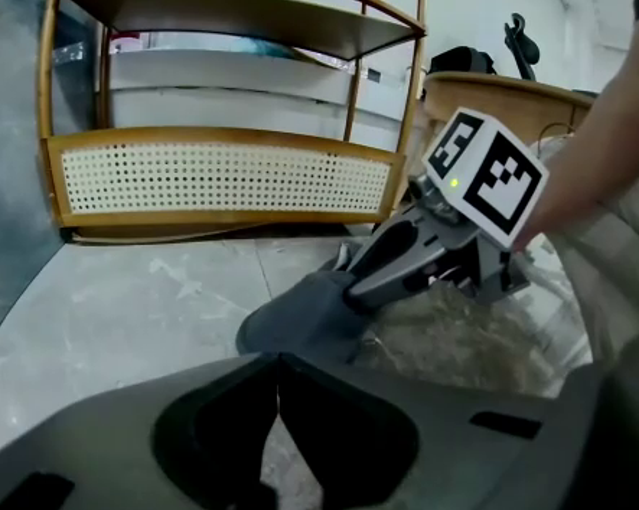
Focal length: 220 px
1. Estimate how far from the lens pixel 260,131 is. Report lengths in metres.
Maybe 0.290 m.
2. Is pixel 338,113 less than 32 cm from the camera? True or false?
False
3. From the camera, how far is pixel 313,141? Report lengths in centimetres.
It's 33.3 cm away.
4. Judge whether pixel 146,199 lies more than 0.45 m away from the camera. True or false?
False
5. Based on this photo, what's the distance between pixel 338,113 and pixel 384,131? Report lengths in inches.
approx 7.6 in
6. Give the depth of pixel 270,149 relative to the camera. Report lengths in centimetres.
About 31.1 cm.
